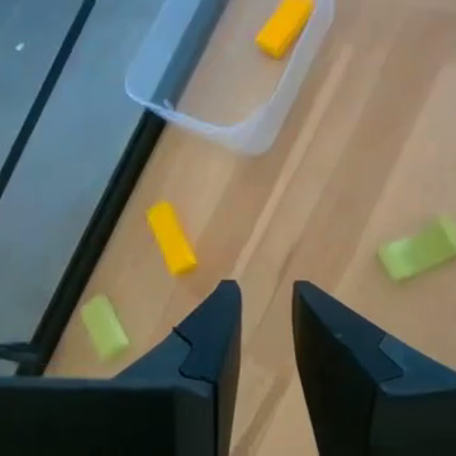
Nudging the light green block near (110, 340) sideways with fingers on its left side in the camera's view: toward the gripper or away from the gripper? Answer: toward the gripper
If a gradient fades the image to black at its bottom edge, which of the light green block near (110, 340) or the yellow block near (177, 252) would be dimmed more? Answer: the light green block
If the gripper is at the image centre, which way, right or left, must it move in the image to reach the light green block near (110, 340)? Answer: left
